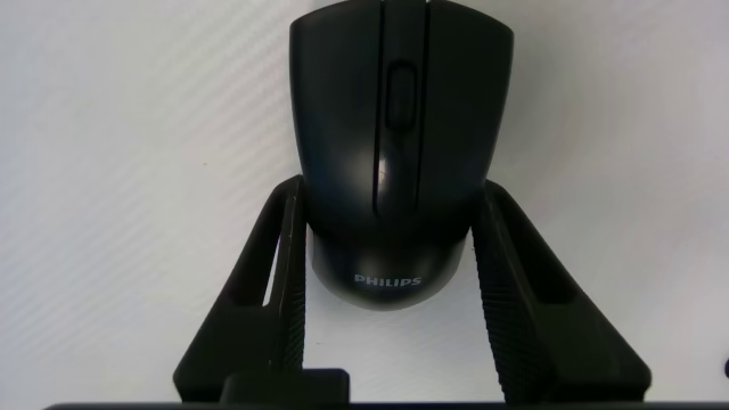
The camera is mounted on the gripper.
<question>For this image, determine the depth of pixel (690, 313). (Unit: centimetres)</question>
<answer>Approx. 17 cm</answer>
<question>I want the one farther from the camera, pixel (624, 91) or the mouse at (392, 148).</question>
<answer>Pixel (624, 91)</answer>
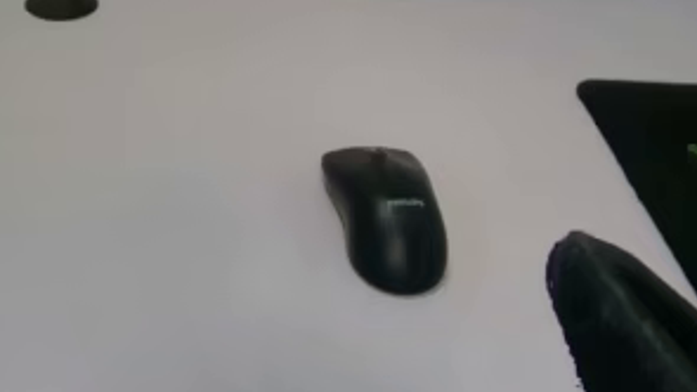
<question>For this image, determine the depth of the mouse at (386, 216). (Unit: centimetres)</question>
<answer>Approx. 43 cm</answer>
